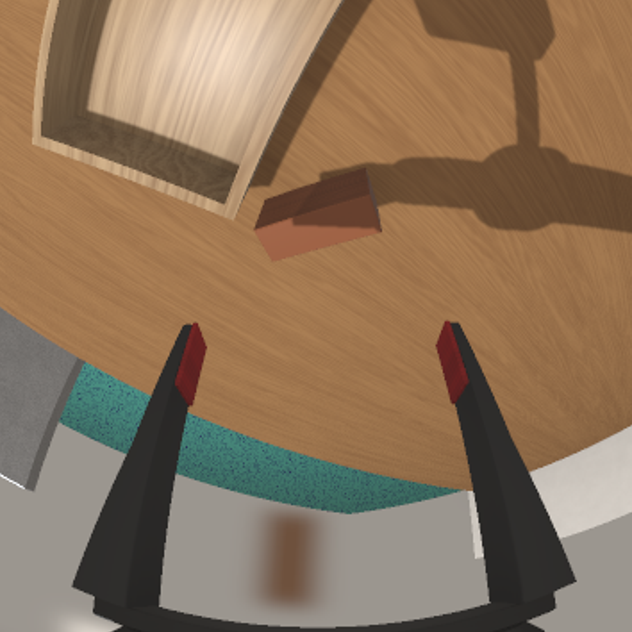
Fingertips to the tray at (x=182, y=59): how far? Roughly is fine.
165 mm.

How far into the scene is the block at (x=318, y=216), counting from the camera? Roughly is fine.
179 mm.

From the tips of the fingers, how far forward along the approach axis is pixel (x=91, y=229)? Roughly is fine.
129 mm.

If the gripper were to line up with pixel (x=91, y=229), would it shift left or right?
Left.

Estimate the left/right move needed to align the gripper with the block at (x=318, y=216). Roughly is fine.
1 mm left.

